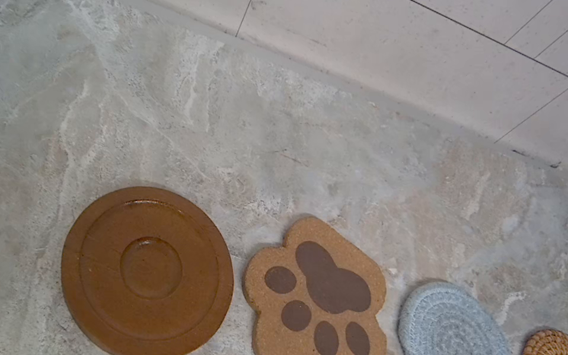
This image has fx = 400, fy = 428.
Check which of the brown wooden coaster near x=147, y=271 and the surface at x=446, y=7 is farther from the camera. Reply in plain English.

The surface at x=446, y=7 is further away.

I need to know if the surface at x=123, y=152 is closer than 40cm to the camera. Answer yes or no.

Yes.

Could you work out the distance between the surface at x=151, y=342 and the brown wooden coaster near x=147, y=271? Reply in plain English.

Somewhere around 4cm.

